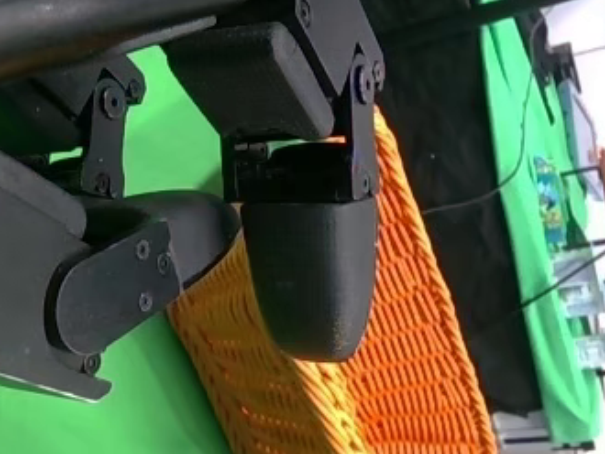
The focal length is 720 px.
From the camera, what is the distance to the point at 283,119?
0.403ft

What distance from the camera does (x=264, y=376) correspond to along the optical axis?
326mm

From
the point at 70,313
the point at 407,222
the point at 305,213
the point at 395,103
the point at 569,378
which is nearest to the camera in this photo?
the point at 70,313

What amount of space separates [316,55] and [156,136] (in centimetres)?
26.5

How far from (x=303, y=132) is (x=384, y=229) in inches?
13.44

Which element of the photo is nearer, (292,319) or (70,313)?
(70,313)

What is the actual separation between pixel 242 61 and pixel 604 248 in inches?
43.66

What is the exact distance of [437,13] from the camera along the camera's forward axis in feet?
2.814

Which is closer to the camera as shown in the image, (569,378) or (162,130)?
(162,130)

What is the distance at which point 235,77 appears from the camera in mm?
116

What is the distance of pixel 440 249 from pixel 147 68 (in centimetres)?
70.6

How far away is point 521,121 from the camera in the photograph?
98.7cm

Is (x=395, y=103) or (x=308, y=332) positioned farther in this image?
(x=395, y=103)

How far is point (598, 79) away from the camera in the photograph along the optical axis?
2161 millimetres

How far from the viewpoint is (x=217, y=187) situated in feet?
1.355

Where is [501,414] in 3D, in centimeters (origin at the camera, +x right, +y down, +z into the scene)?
(30.5, 28.8, 113.0)

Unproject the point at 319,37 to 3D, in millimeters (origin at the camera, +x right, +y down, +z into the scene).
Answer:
(3, -31, 117)

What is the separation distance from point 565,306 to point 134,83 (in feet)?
3.317

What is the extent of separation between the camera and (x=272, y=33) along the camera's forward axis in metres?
0.107

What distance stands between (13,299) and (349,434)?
0.243m

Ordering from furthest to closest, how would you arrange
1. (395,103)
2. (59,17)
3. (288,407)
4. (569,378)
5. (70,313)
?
(569,378), (395,103), (288,407), (70,313), (59,17)

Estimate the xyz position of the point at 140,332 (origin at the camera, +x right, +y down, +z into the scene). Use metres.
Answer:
(-0.073, 0.047, 0.327)

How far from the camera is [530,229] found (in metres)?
0.973
